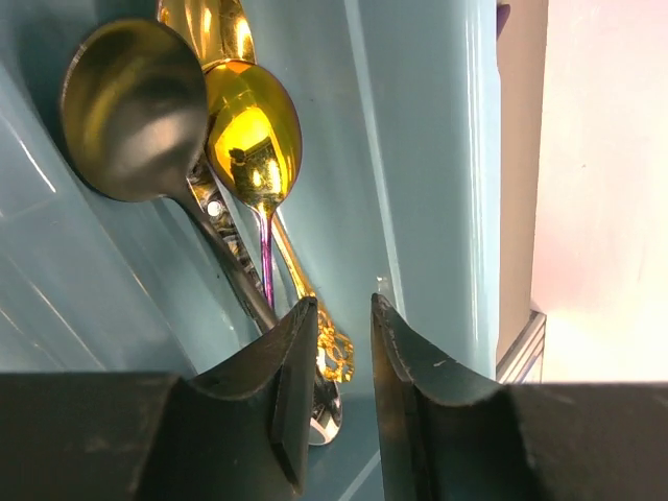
(1) I need to know: is the point at (310, 443) nearer the camera than the point at (640, 198) is?
Solution: yes
(2) Which one is closer to the lens, the point at (404, 408) or the point at (329, 336), in this image? Tell me briefly.
Solution: Closer: the point at (404, 408)
(3) Quick check: how far is the point at (228, 258) from the point at (329, 336)? Tell me briefly.
Solution: Approximately 8.4 cm.
